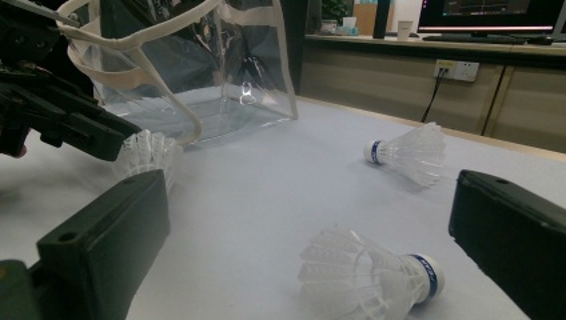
**Question:** What's the distance from my viewpoint to the spot at pixel (303, 231)?
**Answer:** Roughly 8.9 in from the viewpoint.

**Question:** Is distance camera to the spot at pixel (437, 50) smaller than 110 in?
**Answer:** Yes.

**Question:** Looking at this photo, would you say the spot at pixel (20, 82) is nearer to the camera than the spot at pixel (92, 46)?
**Answer:** Yes.

**Question:** Tell me if the spot at pixel (203, 171) is nearer to the camera than 7.1 in.
**Answer:** No.

